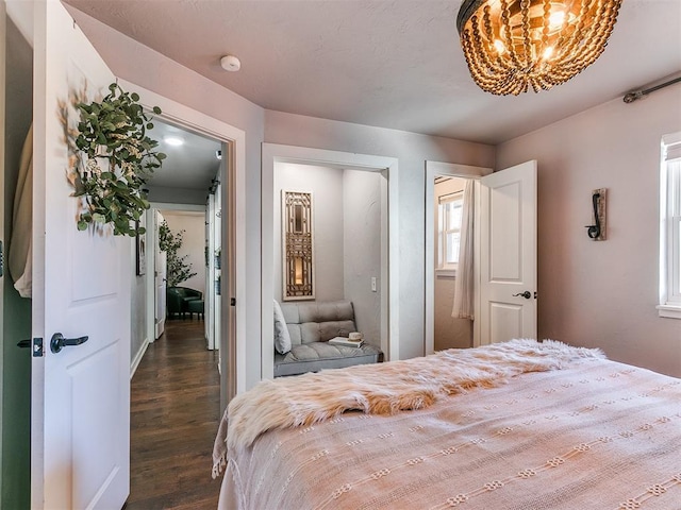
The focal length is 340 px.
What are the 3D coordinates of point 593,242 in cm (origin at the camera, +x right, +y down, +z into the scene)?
(193, -9, 258)

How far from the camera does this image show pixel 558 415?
1.07 metres

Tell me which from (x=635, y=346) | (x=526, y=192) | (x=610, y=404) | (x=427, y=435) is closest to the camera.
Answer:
(x=427, y=435)

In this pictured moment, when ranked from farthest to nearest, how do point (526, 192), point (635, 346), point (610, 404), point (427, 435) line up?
1. point (526, 192)
2. point (635, 346)
3. point (610, 404)
4. point (427, 435)

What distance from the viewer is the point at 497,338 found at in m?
3.13

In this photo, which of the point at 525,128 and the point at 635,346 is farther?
the point at 525,128

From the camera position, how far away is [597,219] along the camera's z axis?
2.52m

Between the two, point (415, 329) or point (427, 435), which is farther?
point (415, 329)

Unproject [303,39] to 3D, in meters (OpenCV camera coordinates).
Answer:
(-0.20, -1.15, 1.81)

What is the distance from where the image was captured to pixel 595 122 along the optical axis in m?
2.56

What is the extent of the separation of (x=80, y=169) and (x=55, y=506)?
1.20 meters

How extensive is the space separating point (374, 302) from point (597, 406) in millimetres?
2236

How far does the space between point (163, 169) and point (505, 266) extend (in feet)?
13.9

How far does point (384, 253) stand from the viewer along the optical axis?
3076mm

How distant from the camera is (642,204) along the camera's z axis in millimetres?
2293

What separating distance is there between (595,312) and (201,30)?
319cm

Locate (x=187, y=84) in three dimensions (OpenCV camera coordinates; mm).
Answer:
(-924, -1034, 2053)

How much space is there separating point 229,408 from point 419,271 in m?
2.23

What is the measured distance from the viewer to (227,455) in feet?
4.15

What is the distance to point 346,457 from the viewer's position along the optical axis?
32.9 inches

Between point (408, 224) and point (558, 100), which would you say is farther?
point (408, 224)

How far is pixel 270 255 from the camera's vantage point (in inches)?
103

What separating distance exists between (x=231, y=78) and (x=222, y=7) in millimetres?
614
